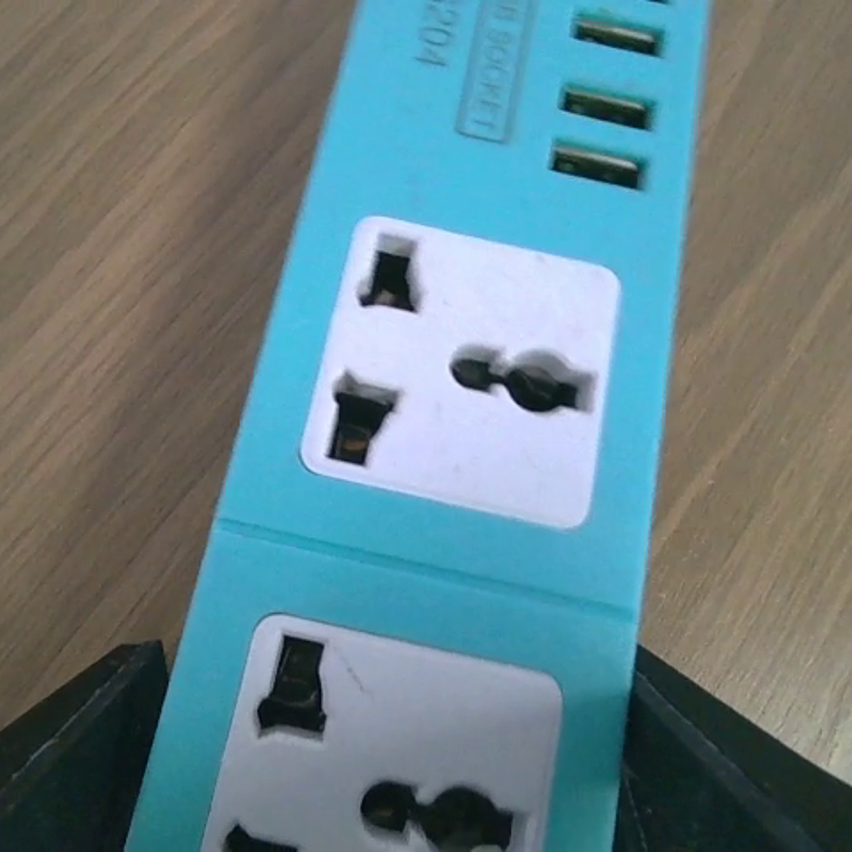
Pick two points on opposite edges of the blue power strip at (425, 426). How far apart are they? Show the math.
Real size ≈ 4.8 cm
Endpoints: (250, 404), (656, 455)
Apparent size = √((656 − 250)² + (455 − 404)²) = 409 px
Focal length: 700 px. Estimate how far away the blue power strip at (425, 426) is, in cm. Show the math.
Depth = focal length × real size / apparent size = 700 × 4.8 / 409 = 8.2 cm
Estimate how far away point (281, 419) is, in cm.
8.0
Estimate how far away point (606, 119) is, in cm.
9.5
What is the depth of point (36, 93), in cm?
12.5
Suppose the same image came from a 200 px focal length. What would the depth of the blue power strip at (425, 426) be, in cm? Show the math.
Depth = focal length × real size / apparent size = 200 × 4.8 / 409 = 2.3 cm
